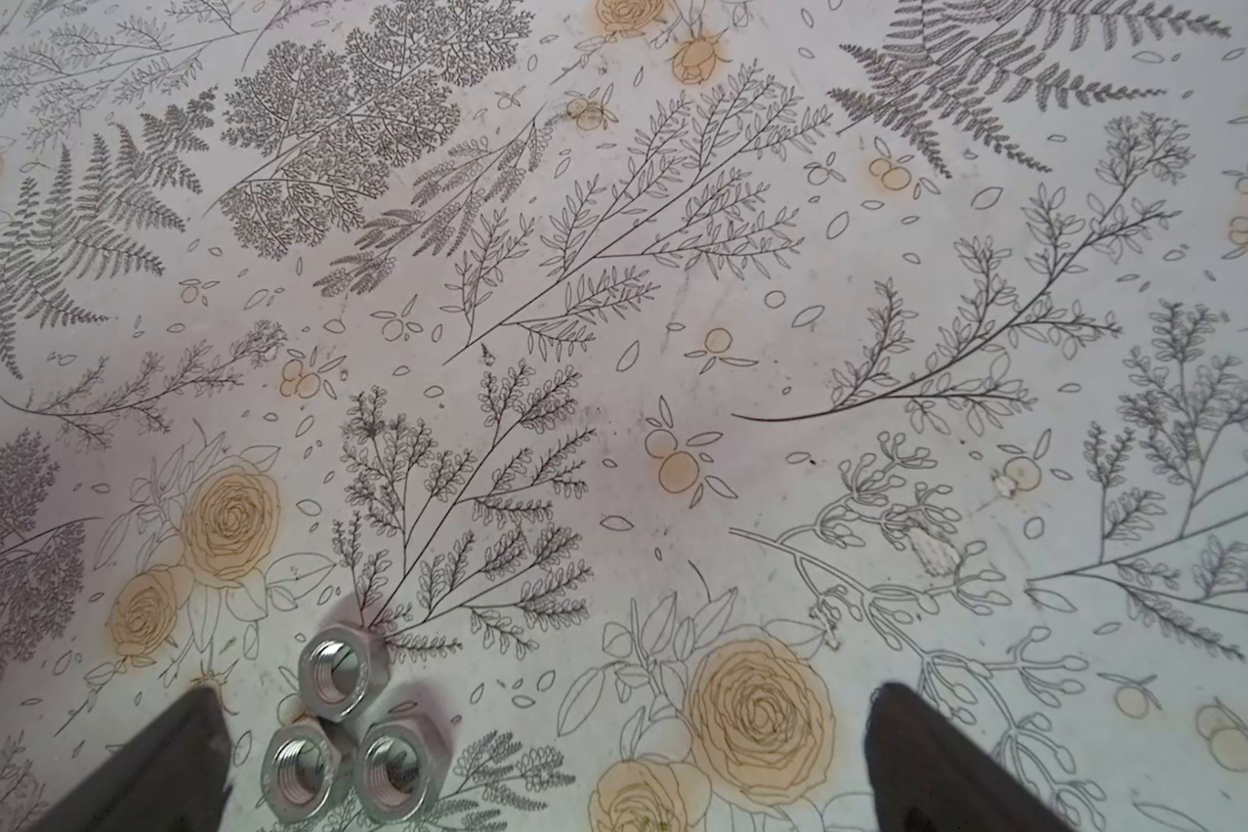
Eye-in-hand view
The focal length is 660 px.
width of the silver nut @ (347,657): 0.027 meters
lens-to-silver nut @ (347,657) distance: 0.209 meters
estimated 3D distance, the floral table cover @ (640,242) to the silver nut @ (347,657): 0.162 meters
